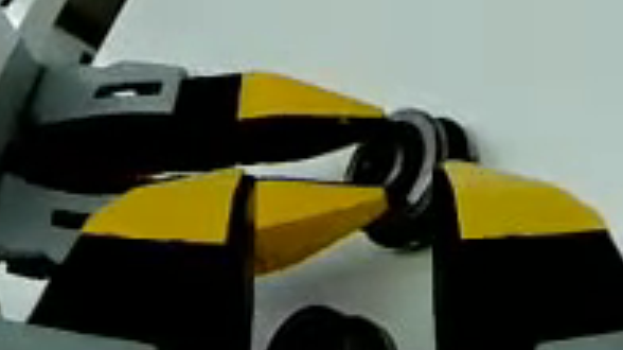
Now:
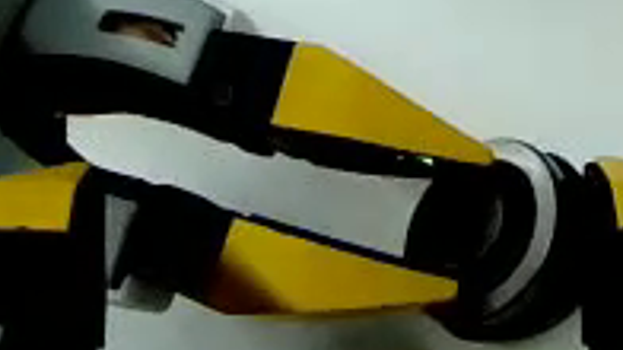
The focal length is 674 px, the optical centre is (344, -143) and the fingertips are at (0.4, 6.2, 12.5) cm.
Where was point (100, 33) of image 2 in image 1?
[96, 100]
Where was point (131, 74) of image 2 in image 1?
[131, 118]
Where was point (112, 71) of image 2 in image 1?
[114, 120]
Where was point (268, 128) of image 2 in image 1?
[236, 125]
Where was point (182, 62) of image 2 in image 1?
[166, 101]
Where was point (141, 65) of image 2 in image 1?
[136, 110]
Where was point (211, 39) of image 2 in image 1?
[182, 85]
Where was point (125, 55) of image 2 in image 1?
[122, 108]
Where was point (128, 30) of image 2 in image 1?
[119, 93]
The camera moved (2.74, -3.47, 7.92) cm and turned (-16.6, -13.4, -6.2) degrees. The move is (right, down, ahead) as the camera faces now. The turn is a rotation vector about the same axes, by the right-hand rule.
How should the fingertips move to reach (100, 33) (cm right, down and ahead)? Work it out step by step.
In image 1: (96, 100)
Lens distortion: large, but it mostly cancels out here
Without the rotation = (96, 100) rotated by (16.6, 13.4, 6.2) degrees = (260, -130)
Shift in y = -130 - 33 = -163 px
Pixels from centre = -130 - (-143) = 13 px
Depth = (focal length · move down - pixels from centre · move ahead) / shift = (674 · (-3.47) - 13 · 7.92) / (-163) = (-2338.78 - 102.96) / (-163) = -2441.74 / (-163) = 15.0 cm
Right of the camera ≈ -5.8 cm
Down from the camera ≈ 4.2 cm
Offset = (right, down, depth) - fingertips = (-5.8, 4.2, 15.0) - (0.4, 6.2, 12.5) = (-6.2, -2.0, 2.5) cm
If I closed now, would that point be between the fingertips? no
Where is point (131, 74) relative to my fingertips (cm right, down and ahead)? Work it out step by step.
In image 1: (131, 118)
Lens distortion: large, but it mostly cancels out here
Without the rotation = (131, 118) rotated by (16.6, 13.4, 6.2) degrees = (289, -110)
Shift in y = -110 - 74 = -184 px
Pixels from centre = -110 - (-143) = 33 px
Depth = (focal length · move down - pixels from centre · move ahead) / shift = (674 · (-3.47) - 33 · 7.92) / (-184) = (-2338.78 - 261.36) / (-184) = -2600.14 / (-184) = 14.1 cm
Right of the camera ≈ -4.8 cm
Down from the camera ≈ 4.9 cm
Offset = (right, down, depth) - fingertips = (-4.8, 4.9, 14.1) - (0.4, 6.2, 12.5) = (-5.2, -1.3, 1.6) cm
If I closed now, would that point be between the fingertips? no
